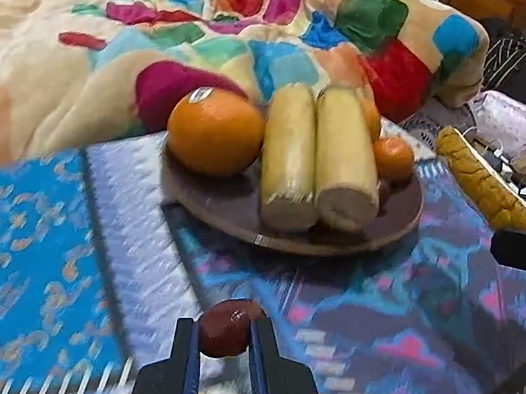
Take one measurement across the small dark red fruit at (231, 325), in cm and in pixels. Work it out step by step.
True size ≈ 1.9 cm
Edge pixels: (230, 299), (233, 356)
Size in the image = √((233 − 230)² + (356 − 299)²) = 57 px
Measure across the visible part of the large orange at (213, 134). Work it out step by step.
True size ≈ 6.1 cm
Edge pixels: (205, 175), (224, 89)
Size in the image = √((224 − 205)² + (175 − 89)²) = 88 px
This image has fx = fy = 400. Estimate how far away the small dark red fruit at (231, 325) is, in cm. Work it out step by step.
Depth = focal length × true size / size in the image = 400 × 1.9 / 57 = 13.3 cm
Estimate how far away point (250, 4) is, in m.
0.973
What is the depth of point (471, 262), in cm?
25.2
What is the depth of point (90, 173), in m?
0.284
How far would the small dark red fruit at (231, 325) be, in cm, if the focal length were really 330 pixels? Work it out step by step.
Depth = focal length × true size / size in the image = 330 × 1.9 / 57 = 11.0 cm
